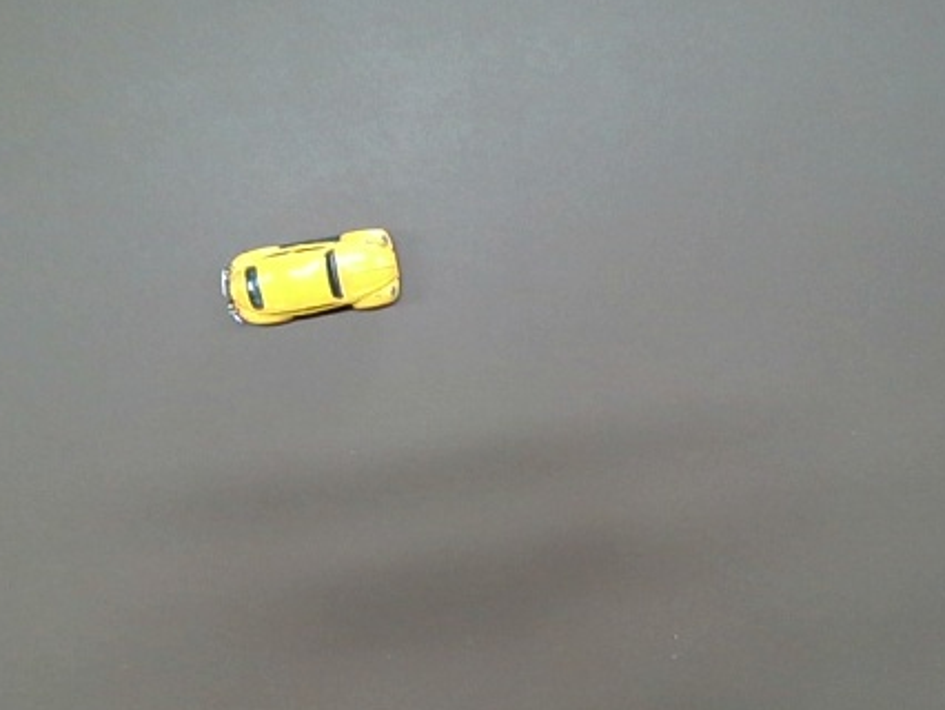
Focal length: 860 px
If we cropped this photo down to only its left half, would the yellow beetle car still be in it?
yes
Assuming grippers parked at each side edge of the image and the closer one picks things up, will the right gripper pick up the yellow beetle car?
no
